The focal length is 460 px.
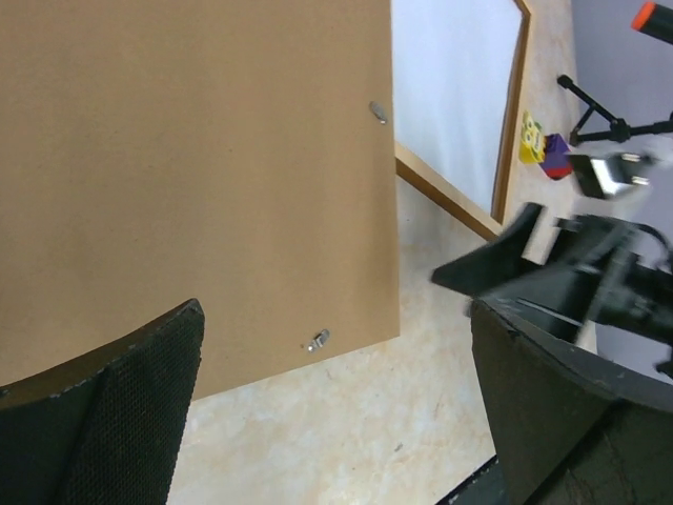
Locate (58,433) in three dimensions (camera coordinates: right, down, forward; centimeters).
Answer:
(-4.3, 2.8, 7.0)

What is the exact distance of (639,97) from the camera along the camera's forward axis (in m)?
0.77

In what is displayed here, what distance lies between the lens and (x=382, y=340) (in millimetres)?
398

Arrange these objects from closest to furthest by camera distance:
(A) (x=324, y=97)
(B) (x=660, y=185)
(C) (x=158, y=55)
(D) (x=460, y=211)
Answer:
(C) (x=158, y=55), (A) (x=324, y=97), (D) (x=460, y=211), (B) (x=660, y=185)

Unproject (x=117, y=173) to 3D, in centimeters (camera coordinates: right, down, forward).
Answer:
(-12.2, -4.4, 25.3)

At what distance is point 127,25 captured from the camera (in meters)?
0.26

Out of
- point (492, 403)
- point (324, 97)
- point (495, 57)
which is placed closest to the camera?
point (492, 403)

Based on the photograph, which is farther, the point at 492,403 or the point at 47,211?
the point at 47,211

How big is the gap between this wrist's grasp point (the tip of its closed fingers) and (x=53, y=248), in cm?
16.7

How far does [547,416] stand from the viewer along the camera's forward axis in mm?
95

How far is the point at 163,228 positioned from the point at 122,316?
5.5 cm

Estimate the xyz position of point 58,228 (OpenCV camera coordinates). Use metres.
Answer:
(-0.143, -0.012, 0.232)

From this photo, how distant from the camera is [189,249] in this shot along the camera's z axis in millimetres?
280

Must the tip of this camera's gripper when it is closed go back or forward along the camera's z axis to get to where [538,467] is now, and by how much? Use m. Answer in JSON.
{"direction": "back", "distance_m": 0.050}

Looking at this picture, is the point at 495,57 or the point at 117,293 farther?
the point at 495,57

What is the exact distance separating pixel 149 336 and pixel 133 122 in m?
0.19

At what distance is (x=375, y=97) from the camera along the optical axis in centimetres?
40.7

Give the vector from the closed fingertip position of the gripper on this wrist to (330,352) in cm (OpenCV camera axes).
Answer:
(-0.5, 5.9, 20.7)

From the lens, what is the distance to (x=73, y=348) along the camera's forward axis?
0.769ft

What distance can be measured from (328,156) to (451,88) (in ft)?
0.69

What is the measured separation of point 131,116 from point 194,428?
0.623 ft

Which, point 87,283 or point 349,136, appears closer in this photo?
point 87,283

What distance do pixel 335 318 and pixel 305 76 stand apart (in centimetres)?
19.0

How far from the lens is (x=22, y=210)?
0.22m

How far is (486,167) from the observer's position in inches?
21.23

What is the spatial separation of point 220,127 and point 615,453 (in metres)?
0.28

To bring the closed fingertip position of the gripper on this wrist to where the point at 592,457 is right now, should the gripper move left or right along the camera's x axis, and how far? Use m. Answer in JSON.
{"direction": "right", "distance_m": 0.045}
